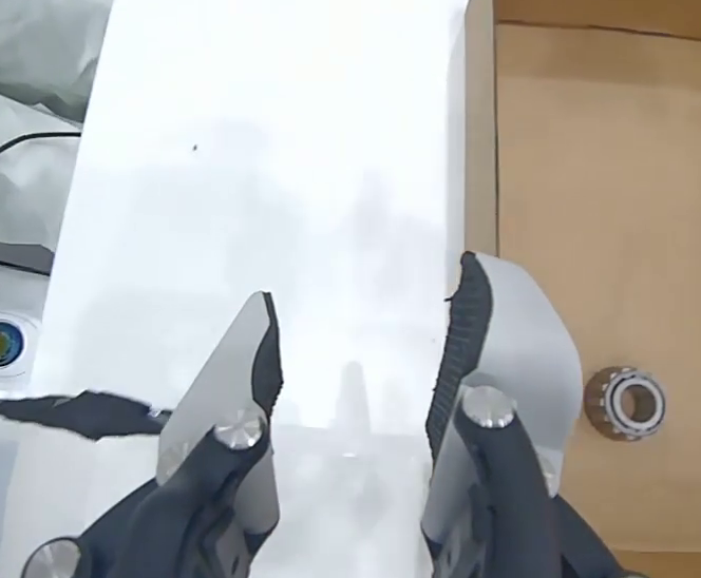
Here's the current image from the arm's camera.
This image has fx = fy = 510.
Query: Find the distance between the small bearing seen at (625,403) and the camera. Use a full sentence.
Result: The depth of the small bearing seen at (625,403) is 25.4 cm.
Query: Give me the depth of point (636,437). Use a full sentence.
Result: From where the picture was taken, point (636,437) is about 24.5 cm away.
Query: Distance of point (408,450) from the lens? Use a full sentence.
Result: In this image, the depth of point (408,450) is roughly 25.5 cm.
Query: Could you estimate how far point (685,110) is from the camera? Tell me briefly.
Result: The camera sees point (685,110) at a depth of 29.4 cm.
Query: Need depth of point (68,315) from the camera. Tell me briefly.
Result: The image puts point (68,315) at a depth of 26.6 cm.
